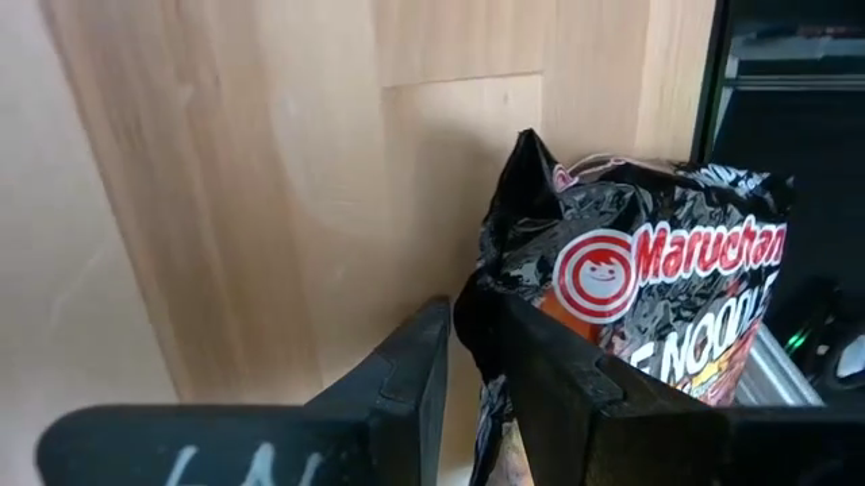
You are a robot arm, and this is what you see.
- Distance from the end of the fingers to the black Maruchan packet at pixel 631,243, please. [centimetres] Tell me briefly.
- 4.2 centimetres from the fingertips.
